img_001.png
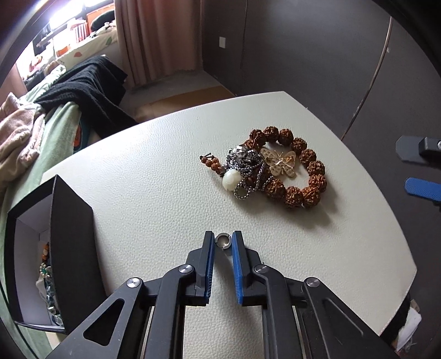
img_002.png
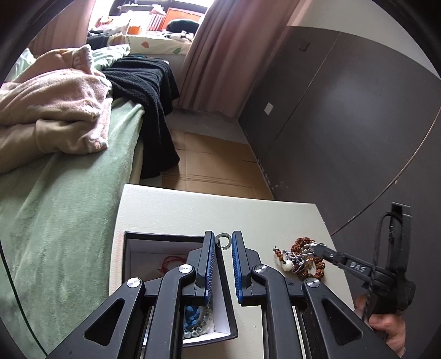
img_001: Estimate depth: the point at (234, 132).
The depth of the point at (234, 132) is 18.6 cm.
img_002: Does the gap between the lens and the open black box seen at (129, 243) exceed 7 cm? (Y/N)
Y
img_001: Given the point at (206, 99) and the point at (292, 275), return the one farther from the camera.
Of the point at (206, 99) and the point at (292, 275), the more distant from the viewpoint is the point at (206, 99).
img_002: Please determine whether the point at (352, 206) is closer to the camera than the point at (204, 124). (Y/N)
Y
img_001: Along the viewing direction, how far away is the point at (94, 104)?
The photo places the point at (94, 104) at a depth of 40.4 cm.
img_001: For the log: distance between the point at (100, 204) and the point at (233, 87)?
Taking depth into account, the point at (100, 204) and the point at (233, 87) are 114.9 cm apart.
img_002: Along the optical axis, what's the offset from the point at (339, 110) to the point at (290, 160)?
The extra depth of the point at (290, 160) over the point at (339, 110) is 33.3 cm.
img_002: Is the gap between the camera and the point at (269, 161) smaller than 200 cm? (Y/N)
Y
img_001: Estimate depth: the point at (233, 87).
Looking through the camera, the point at (233, 87) is about 100.2 cm away.
